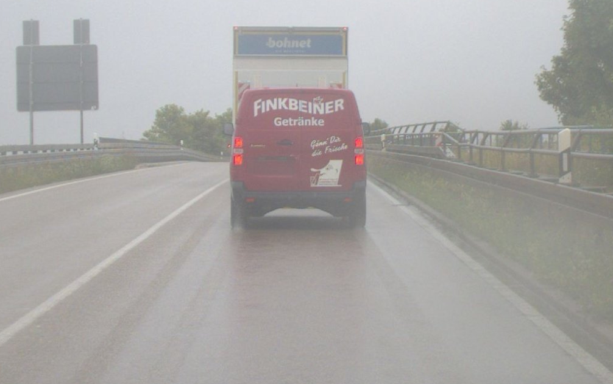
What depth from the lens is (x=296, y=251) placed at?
2739 centimetres

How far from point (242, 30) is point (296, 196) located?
18.5 m

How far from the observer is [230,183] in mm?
27366

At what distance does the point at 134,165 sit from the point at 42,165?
17.5 metres

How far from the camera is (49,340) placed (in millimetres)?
13970

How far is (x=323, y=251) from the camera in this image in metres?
27.4

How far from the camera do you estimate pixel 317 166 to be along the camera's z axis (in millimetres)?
27297

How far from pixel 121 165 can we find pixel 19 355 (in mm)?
51501

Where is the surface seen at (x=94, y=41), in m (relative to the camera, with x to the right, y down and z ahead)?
(-7.81, -5.51, 76.78)

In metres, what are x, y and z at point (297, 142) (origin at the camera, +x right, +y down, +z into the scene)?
(-0.12, -0.64, 27.29)

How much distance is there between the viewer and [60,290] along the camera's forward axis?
18.3 meters

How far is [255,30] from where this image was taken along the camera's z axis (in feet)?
149

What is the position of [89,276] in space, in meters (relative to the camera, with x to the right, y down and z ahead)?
(-2.02, 0.78, 19.49)

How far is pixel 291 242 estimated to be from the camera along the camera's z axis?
24.8 m

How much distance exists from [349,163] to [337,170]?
0.18 metres

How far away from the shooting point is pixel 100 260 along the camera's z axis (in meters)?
21.2
